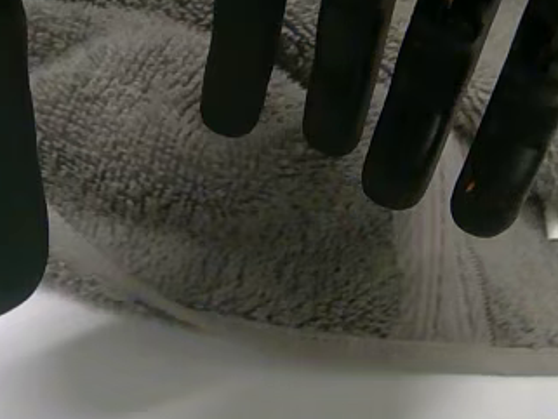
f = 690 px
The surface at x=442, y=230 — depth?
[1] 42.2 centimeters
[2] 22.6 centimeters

[2] 22.6 centimeters

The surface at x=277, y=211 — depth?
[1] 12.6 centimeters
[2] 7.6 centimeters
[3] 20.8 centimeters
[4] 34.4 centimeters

[3] 20.8 centimeters

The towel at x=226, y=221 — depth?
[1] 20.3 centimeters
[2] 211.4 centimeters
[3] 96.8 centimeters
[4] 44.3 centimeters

[1] 20.3 centimeters

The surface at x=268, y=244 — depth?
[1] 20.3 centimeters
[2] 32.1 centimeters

[1] 20.3 centimeters

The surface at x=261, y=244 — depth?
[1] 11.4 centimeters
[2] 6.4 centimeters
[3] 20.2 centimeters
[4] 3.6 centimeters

[3] 20.2 centimeters

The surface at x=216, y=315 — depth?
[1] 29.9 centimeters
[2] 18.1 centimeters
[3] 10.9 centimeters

[2] 18.1 centimeters

